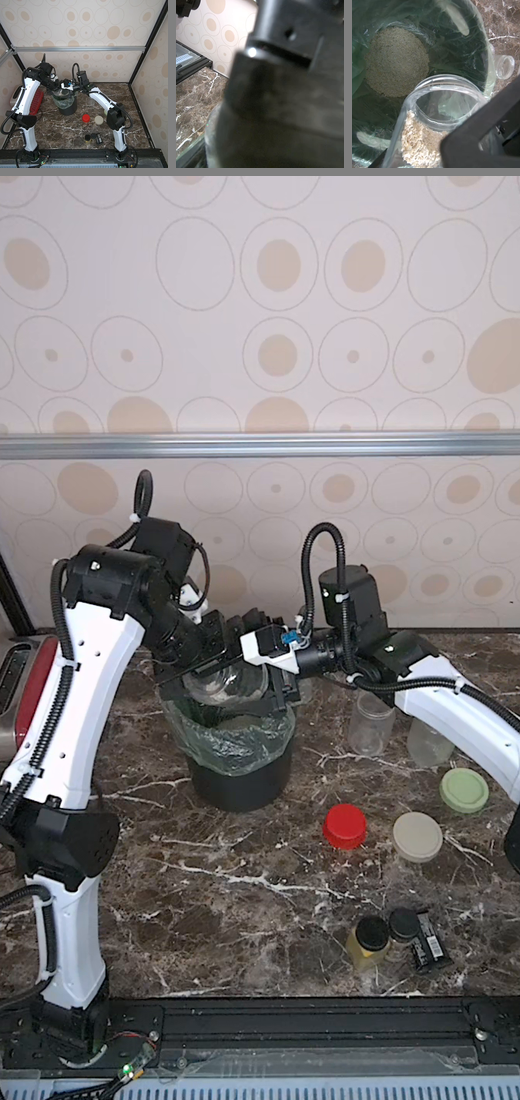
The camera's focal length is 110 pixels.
Can you tell me which is farther away, the surface at (380, 25) or the surface at (388, 142)? Answer in a sentence. Answer: Of the pair the surface at (380, 25) and the surface at (388, 142), the one farther out is the surface at (380, 25).
From where this photo was taken, how far away is the surface at (479, 63)? Roughly is fine. Answer in a sentence. Answer: In this image, the depth of the surface at (479, 63) is roughly 7 inches.
Tell me the distance from the camera to the surface at (436, 14). Roughly is fine. Answer in a sentence. Answer: The depth of the surface at (436, 14) is 6 inches.
Looking at this photo, what's the depth of the surface at (401, 62)? Roughly is fine. Answer in a sentence. Answer: The surface at (401, 62) lies at roughly 12 inches from the camera.
